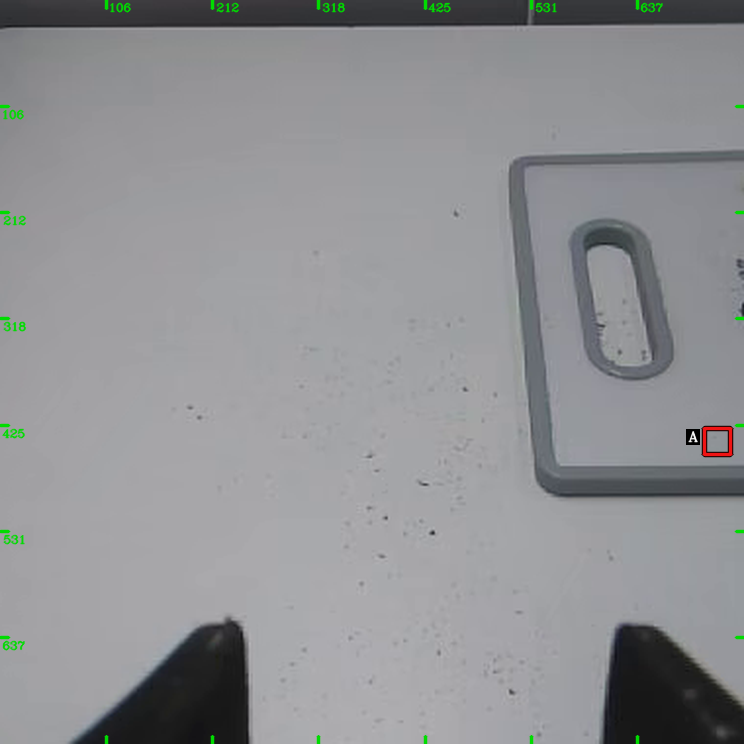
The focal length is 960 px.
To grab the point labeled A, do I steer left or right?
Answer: right
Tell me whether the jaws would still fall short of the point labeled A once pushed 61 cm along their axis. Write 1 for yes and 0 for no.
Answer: 0
